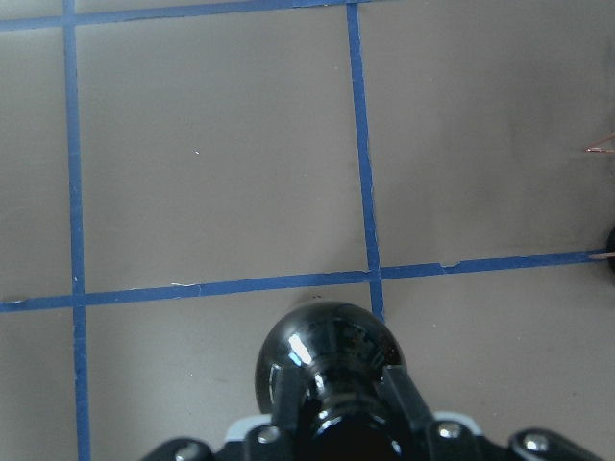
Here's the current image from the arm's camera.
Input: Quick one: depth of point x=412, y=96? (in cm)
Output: 37.6 cm.
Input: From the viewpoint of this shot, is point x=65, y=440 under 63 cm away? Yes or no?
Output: Yes.
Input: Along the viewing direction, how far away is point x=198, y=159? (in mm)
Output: 370 mm.
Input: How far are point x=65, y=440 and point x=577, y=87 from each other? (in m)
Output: 0.512 m.
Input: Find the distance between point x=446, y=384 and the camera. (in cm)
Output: 35.6 cm.
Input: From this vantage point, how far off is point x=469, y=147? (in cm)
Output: 37.3 cm.
